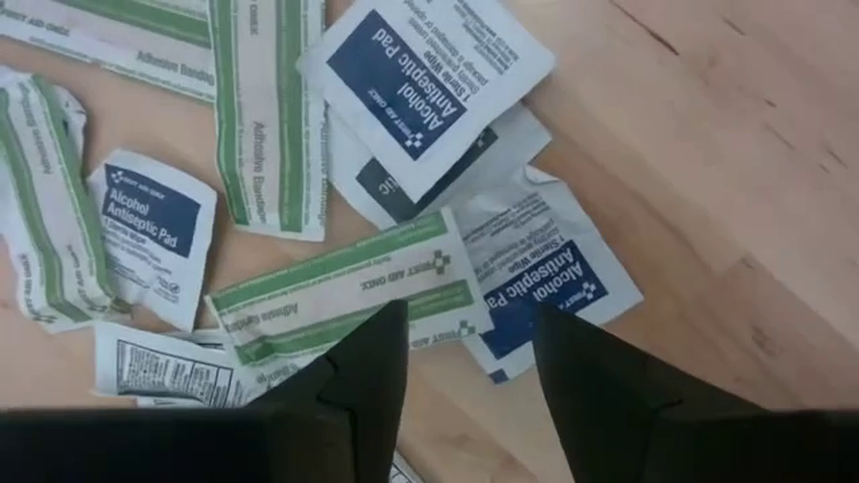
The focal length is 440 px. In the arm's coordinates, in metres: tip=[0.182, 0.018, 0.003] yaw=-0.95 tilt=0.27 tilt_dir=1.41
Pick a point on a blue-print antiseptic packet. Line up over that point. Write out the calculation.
Blue-print antiseptic packet: pixel (544, 275)
Going straight down, the gripper lands at: (480, 303)
Error right in the picture ≈ 0.017 m
Error up in the picture ≈ 0.009 m
Picture right, in the arm's axes = (cos(yaw), sin(yaw)) = (cos(-0.95), sin(-0.95)) = (0.582, -0.813)
Picture up, in the arm's axes = (-sin(yaw), cos(yaw)) = (0.813, 0.582)
Move = error right × picture right + error up × picture up = 0.017 × (0.582, -0.813) + 0.009 × (0.813, 0.582) = (0.017, -0.009) m
Target = tip + move = (0.182, 0.018) + (0.017, -0.009) = (0.199, 0.009) m
Length of the move = √(0.017² + (-0.009)²) = 0.019 m
Lined up already (within 0.02 m)? 0.019 < 0.02, so yes
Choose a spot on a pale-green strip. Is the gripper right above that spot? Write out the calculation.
Pale-green strip: pixel (349, 289)
Going straight down, the gripper lands at: (480, 303)
Error right in the picture ≈ -0.038 m
Error up in the picture ≈ 0.002 m
Picture right, in the arm's axes = (cos(yaw), sin(yaw)) = (cos(-0.95), sin(-0.95)) = (0.582, -0.813)
Picture up, in the arm's axes = (-sin(yaw), cos(yaw)) = (0.813, 0.582)
Move = error right × picture right + error up × picture up = -0.038 × (0.582, -0.813) + 0.002 × (0.813, 0.582) = (-0.020, 0.032) m
Target = tip + move = (0.182, 0.018) + (-0.020, 0.032) = (0.162, 0.050) m
Length of the move = √((-0.020)² + 0.032²) = 0.038 m
Lined up (within 0.02 m)? 0.038 ≥ 0.02, so no
